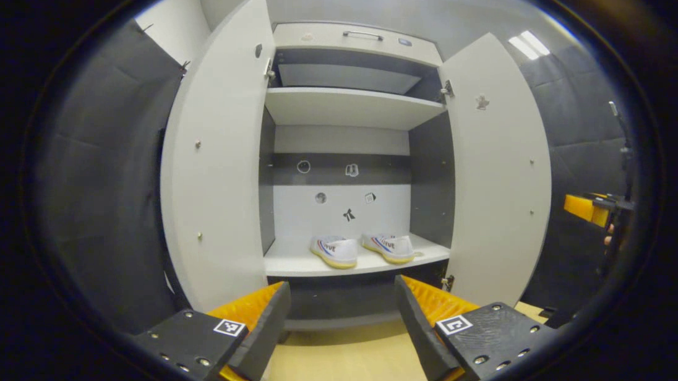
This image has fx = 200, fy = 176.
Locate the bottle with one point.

Not found

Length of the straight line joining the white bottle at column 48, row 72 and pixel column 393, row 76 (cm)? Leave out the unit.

No white bottle visible

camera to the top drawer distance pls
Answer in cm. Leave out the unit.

41.8

